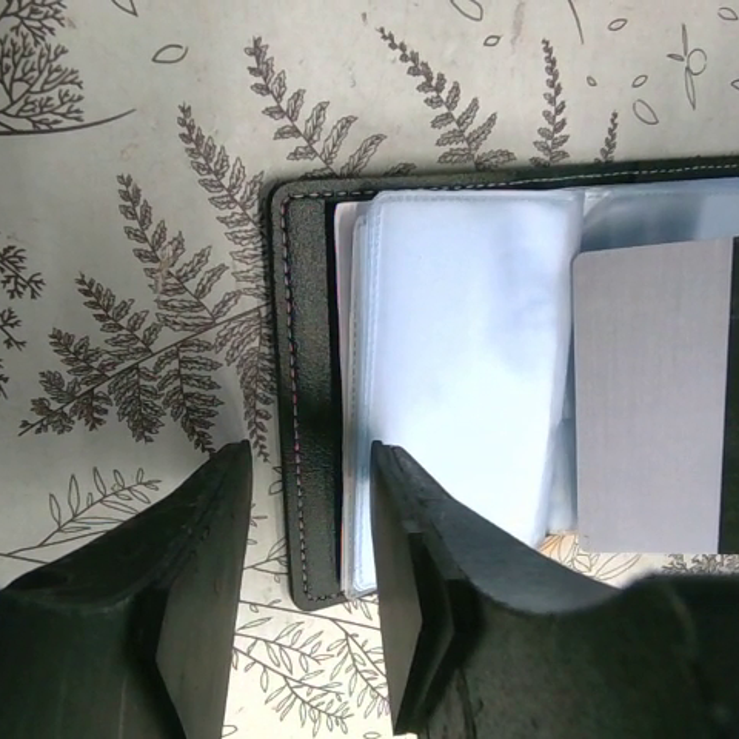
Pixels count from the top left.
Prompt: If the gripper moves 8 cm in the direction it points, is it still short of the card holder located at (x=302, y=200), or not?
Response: no

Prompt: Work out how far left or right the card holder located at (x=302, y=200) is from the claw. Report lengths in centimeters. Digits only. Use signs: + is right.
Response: -0.2

